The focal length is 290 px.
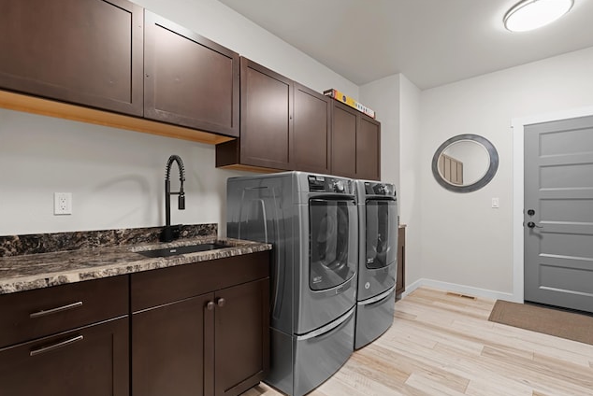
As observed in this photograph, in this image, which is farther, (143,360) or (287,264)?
(287,264)

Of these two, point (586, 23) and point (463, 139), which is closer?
point (586, 23)

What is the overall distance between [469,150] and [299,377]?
10.9 ft

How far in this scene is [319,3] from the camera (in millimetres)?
2296

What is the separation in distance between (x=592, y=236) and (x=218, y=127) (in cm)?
374

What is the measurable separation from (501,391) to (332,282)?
4.00 feet

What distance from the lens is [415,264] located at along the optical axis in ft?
12.7

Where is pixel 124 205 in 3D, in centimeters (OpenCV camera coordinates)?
(-105, 4, 180)

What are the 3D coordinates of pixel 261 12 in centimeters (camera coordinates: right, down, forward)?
(-29, -154, 242)

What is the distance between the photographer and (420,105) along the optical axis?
4.06m

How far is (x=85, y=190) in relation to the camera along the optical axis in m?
1.64

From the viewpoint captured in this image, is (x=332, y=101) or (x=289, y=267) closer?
(x=289, y=267)

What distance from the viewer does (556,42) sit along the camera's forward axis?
9.33ft

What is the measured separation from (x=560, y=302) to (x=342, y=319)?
8.80 ft

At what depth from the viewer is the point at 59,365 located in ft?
3.45

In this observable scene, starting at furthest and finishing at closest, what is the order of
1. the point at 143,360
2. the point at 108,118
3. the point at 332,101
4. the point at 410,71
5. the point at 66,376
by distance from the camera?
the point at 410,71 > the point at 332,101 > the point at 108,118 > the point at 143,360 > the point at 66,376

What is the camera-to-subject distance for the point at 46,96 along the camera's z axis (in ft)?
4.01

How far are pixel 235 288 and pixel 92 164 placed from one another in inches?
42.5

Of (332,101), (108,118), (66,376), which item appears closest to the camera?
(66,376)

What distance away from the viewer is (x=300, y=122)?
2451 mm

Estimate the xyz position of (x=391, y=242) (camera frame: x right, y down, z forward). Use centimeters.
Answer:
(87, 41, 266)

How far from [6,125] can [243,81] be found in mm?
1272

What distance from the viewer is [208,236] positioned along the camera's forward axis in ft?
7.16
